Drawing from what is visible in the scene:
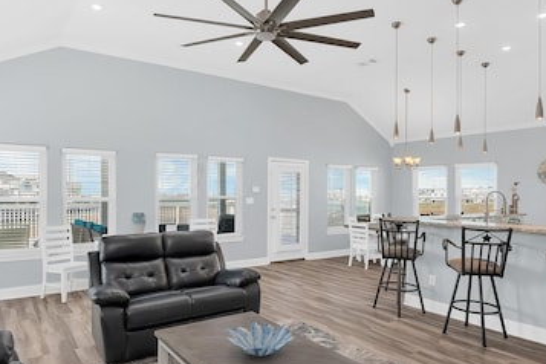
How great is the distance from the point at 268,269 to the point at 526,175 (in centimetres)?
547

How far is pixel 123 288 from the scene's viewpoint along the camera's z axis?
3613 millimetres

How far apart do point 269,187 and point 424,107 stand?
11.8ft

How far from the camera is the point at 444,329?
3.94 m

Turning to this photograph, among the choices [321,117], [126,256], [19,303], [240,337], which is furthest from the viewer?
[321,117]

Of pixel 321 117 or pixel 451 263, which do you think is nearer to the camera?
pixel 451 263

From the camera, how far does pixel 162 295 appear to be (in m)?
3.52

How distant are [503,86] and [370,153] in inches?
123

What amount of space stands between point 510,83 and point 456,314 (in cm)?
456

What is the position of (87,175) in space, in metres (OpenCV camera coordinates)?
(-2.72, -0.09, 5.92)

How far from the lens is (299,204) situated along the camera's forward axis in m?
8.40

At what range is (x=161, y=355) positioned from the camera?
103 inches

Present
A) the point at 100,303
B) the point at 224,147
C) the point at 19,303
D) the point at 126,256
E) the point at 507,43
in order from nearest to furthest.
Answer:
the point at 100,303 < the point at 126,256 < the point at 19,303 < the point at 507,43 < the point at 224,147

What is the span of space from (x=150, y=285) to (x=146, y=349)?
0.64 metres

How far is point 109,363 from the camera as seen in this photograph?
3.16 m

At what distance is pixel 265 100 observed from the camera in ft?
25.7

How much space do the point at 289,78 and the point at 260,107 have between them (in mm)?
764

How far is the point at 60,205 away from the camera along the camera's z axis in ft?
18.5

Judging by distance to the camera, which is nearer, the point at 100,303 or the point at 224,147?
the point at 100,303

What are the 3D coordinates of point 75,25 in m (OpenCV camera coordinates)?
(-2.53, -1.99, 5.23)

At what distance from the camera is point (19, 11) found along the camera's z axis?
4029 millimetres

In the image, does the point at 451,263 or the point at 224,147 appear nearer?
the point at 451,263

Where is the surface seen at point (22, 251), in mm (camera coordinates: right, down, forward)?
(-3364, 942, 5358)
